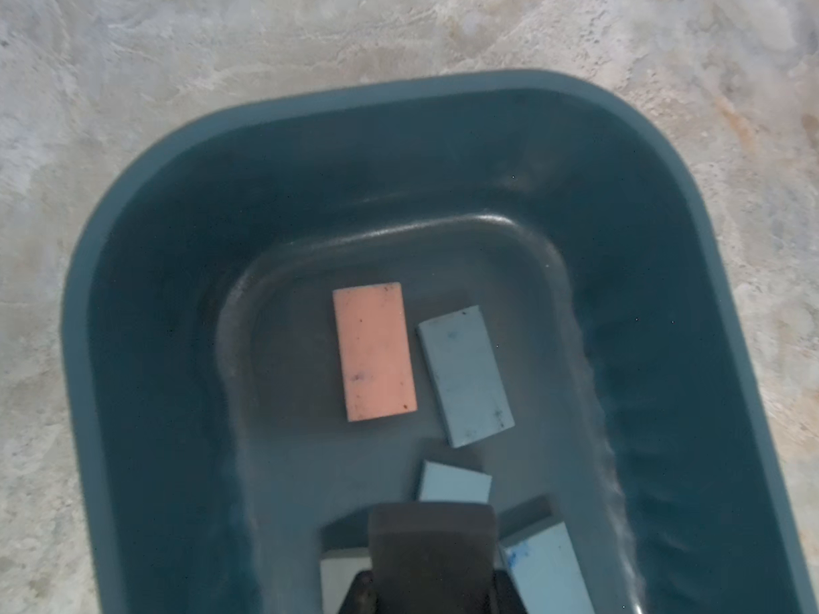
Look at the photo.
> Width of the salmon eraser seen at (375, 349) please.
[1] 7.0 centimetres [2] 3.4 centimetres [3] 2.4 centimetres [4] 4.9 centimetres
3
> Width of the blue eraser seen at (463, 377) please.
[1] 2.5 centimetres [2] 4.1 centimetres
1
> The dark eraser seen at (428, 538) from the salmon eraser seen at (375, 349), distance?
[1] 62.8 centimetres [2] 15.9 centimetres [3] 8.0 centimetres [4] 31.6 centimetres
3
